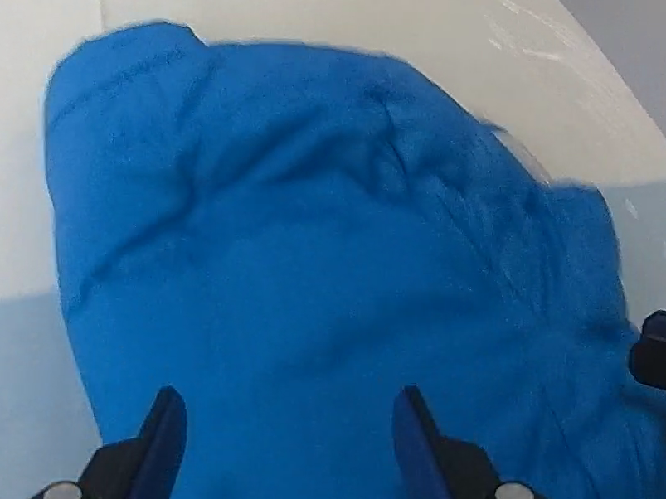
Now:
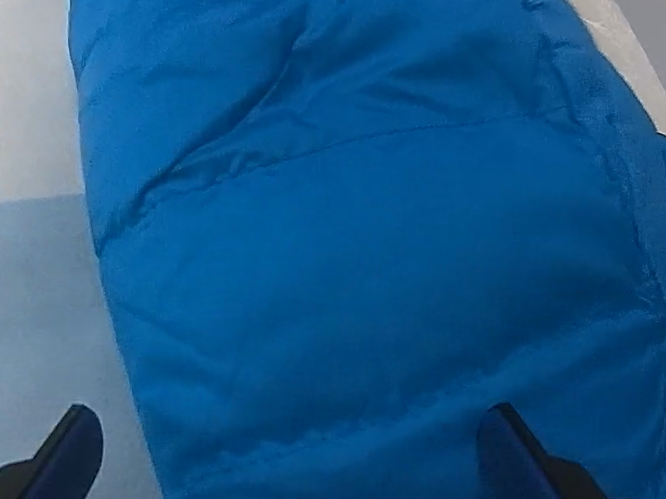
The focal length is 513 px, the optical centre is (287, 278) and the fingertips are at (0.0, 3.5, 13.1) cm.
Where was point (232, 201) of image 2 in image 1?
[155, 292]
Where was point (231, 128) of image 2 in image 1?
[150, 238]
